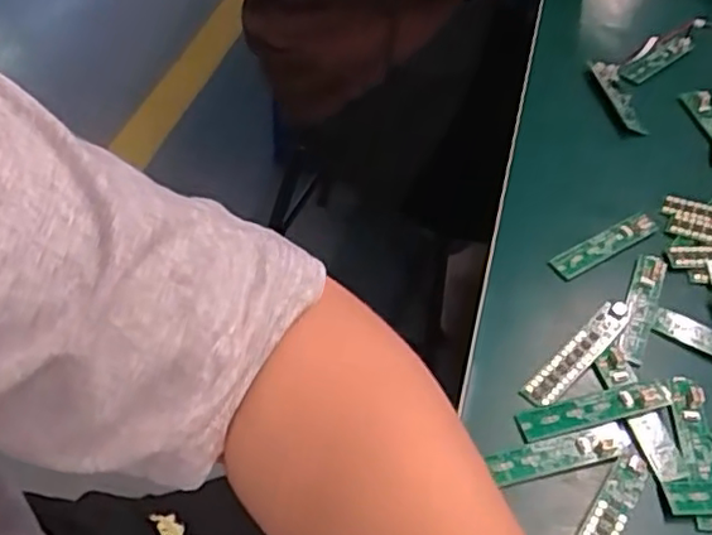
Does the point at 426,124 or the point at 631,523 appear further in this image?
the point at 426,124

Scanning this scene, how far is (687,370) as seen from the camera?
410 millimetres

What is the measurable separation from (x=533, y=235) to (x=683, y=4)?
0.270 m

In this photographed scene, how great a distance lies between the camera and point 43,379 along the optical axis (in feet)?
0.664

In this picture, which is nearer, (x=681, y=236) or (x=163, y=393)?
(x=163, y=393)

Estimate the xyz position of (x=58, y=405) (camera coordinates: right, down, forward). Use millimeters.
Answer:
(-86, 40, 211)

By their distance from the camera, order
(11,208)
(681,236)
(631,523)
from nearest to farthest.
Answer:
(11,208) → (631,523) → (681,236)

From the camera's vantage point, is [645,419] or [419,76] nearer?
[645,419]

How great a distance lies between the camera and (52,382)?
0.665 feet

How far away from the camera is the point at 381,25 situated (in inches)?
31.36

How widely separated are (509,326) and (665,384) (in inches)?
12.38

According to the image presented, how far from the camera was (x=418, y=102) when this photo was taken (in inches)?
33.59

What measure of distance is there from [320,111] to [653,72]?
44.1 cm

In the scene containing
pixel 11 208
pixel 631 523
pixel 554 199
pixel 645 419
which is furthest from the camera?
pixel 554 199

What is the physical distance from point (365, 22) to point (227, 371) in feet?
2.146

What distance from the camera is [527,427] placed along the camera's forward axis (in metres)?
0.381

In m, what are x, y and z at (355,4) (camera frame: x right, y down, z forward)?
(-0.001, -0.285, 0.787)

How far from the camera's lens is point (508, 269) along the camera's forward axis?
710mm

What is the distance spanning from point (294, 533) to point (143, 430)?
0.185 ft

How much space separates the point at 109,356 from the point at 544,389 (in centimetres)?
25.9

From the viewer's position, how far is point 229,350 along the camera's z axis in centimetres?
22.5

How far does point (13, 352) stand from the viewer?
0.646ft

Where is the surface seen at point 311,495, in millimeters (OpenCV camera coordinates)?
(-13, 67, 213)
